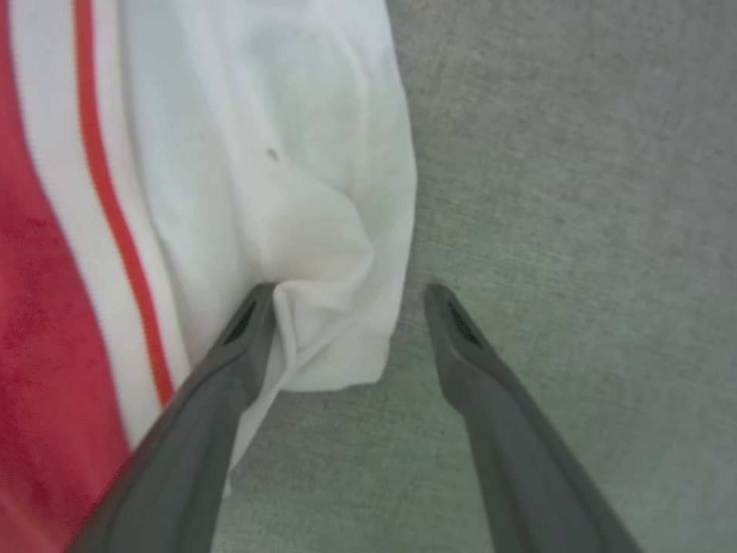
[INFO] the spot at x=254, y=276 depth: 3.8 inches
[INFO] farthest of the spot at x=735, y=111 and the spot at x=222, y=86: The spot at x=735, y=111
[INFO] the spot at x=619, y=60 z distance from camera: 4.2 inches
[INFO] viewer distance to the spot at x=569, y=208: 4.3 inches
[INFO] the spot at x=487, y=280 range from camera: 4.2 inches
